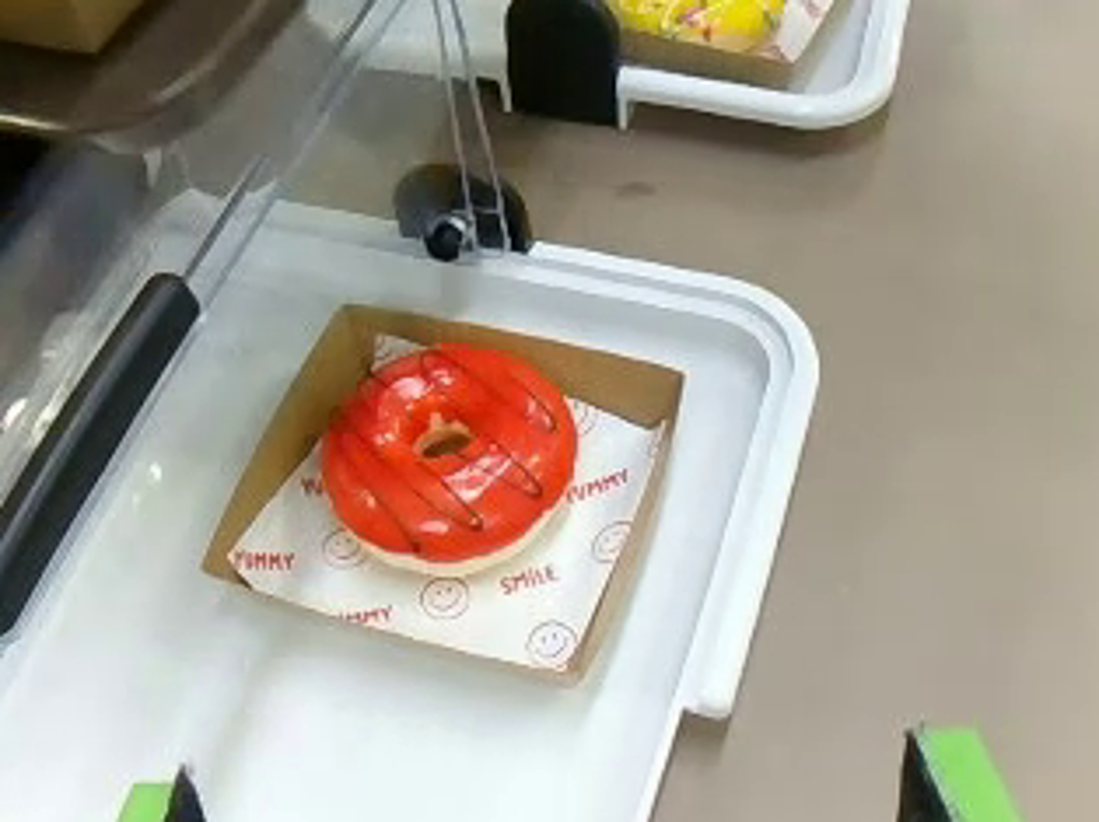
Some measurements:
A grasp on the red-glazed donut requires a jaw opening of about 9.0 centimetres.
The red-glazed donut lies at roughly 45.8 centimetres from the camera.
